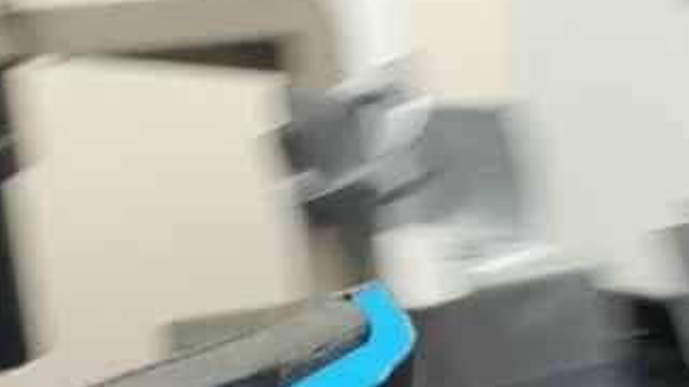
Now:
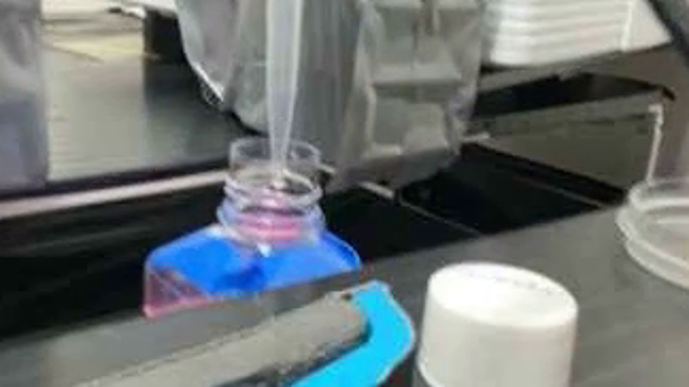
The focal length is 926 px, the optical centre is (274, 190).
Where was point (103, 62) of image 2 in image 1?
hidden
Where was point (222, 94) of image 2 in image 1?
out of view
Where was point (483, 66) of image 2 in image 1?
out of view
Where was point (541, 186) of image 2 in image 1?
out of view
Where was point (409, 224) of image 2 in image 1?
out of view
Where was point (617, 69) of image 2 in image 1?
out of view
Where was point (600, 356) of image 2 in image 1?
out of view
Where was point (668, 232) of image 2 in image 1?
out of view
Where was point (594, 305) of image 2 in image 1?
out of view
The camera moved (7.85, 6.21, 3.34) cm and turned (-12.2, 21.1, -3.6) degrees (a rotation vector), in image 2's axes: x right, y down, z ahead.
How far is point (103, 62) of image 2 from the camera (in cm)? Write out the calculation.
Match in image 1: hidden, so can't triangulate
Depth ≈ 68.7 cm
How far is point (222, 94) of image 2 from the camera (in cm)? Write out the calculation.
Match in image 1: out of view, so can't triangulate
Depth ≈ 52.9 cm
